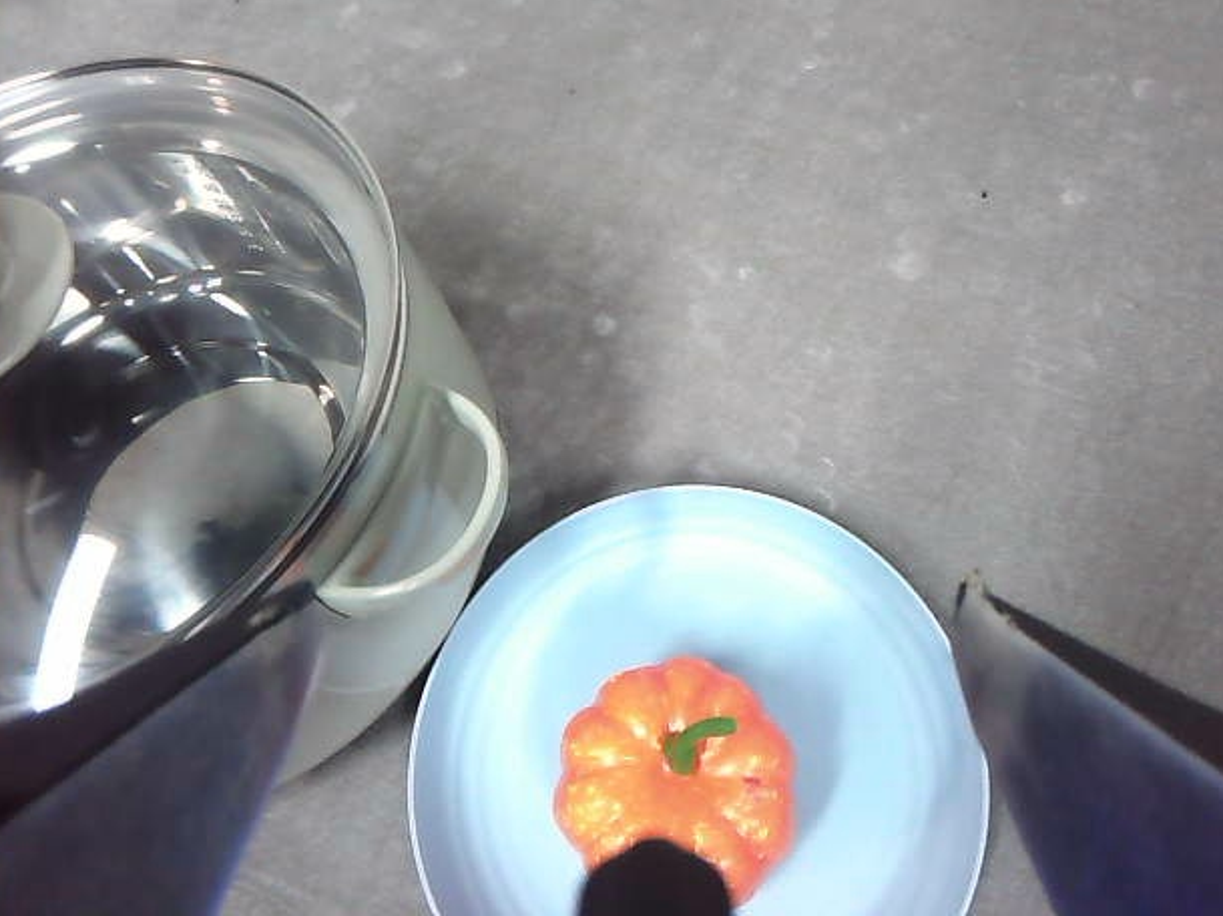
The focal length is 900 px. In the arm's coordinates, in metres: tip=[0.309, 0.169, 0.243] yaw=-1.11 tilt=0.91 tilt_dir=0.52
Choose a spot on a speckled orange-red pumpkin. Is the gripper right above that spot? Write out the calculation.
Speckled orange-red pumpkin: pixel (675, 756)
Where the gripper would land: (669, 796)
Error right in the picture ≈ 0.003 m
Error up in the picture ≈ 0.010 m
Picture right, in the arm's axes = (cos(yaw), sin(yaw)) = (cos(-1.11), sin(-1.11)) = (0.445, -0.896)
Picture up, in the arm's axes = (-sin(yaw), cos(yaw)) = (0.896, 0.445)
Move = error right · picture right + error up · picture up = 0.003 · (0.445, -0.896) + 0.010 · (0.896, 0.445) = (0.010, 0.002) m
Target = tip + move = (0.309, 0.169) + (0.010, 0.002) = (0.319, 0.171) m
Length of the move = √(0.010² + 0.002²) = 0.010 m
Lined up (within 0.02 m)? 0.010 < 0.02, so yes
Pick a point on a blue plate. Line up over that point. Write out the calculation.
Blue plate: pixel (742, 579)
Where the gripper would land: (669, 796)
Error right in the picture ≈ 0.029 m
Error up in the picture ≈ 0.087 m
Picture right, in the arm's axes = (cos(yaw), sin(yaw)) = (cos(-1.11), sin(-1.11)) = (0.445, -0.896)
Picture up, in the arm's axes = (-sin(yaw), cos(yaw)) = (0.896, 0.445)
Move = error right · picture right + error up · picture up = 0.029 · (0.445, -0.896) + 0.087 · (0.896, 0.445) = (0.091, 0.013) m
Target = tip + move = (0.309, 0.169) + (0.091, 0.013) = (0.400, 0.182) m
Length of the move = √(0.091² + 0.013²) = 0.092 m
Already lined up (within 0.02 m)? 0.092 ≥ 0.02, so no
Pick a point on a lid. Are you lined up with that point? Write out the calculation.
Lid: pixel (193, 302)
Where the gripper would land: (669, 796)
Error right in the picture ≈ -0.199 m
Error up in the picture ≈ 0.194 m
Picture right, in the arm's axes = (cos(yaw), sin(yaw)) = (cos(-1.11), sin(-1.11)) = (0.445, -0.896)
Picture up, in the arm's axes = (-sin(yaw), cos(yaw)) = (0.896, 0.445)
Move = error right · picture right + error up · picture up = -0.199 · (0.445, -0.896) + 0.194 · (0.896, 0.445) = (0.085, 0.265) m
Target = tip + move = (0.309, 0.169) + (0.085, 0.265) = (0.394, 0.434) m
Length of the move = √(0.085² + 0.265²) = 0.278 m
Lined up (within 0.02 m)? 0.278 ≥ 0.02, so no
